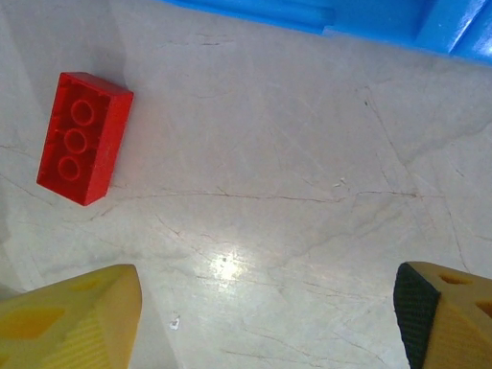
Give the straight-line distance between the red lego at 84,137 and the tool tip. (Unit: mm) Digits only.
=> 142
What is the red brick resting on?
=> A grey marbled surface
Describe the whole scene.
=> A red toy brick lies on a pale grey, marble-like surface with thin brown veins and a bright light reflection. Part of a blue plastic object shows along the top edge. Two yellow gripper fingers reach in from the bottom corners.
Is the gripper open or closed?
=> Open
